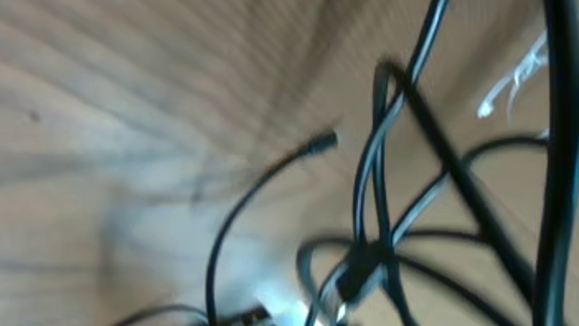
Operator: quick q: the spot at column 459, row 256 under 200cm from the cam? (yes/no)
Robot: yes
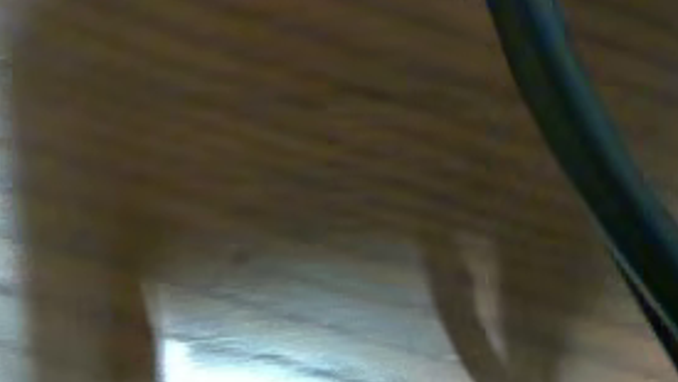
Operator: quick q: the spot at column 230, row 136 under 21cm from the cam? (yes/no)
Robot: yes
